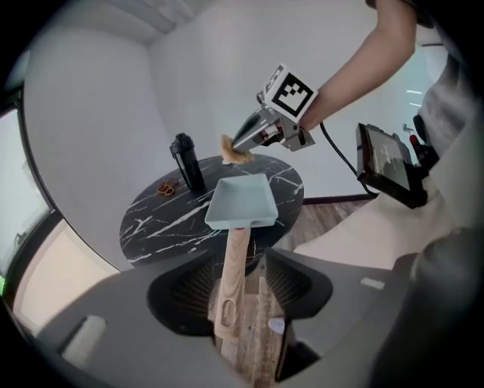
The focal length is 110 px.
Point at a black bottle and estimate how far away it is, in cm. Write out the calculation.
Pixel: (185, 161)
Opposite edges: (178, 165), (197, 159)
Size in the image = √((197 - 178)² + (165 - 159)²) = 20 px
True size ≈ 7.2 cm
Distance = focal length · true size / size in the image = 110 · 7.2 / 20 = 39.6 cm
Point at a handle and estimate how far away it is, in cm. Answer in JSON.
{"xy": [234, 280], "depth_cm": 14.7}
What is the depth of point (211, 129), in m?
0.910
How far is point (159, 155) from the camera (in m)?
1.036
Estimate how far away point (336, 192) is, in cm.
109.7
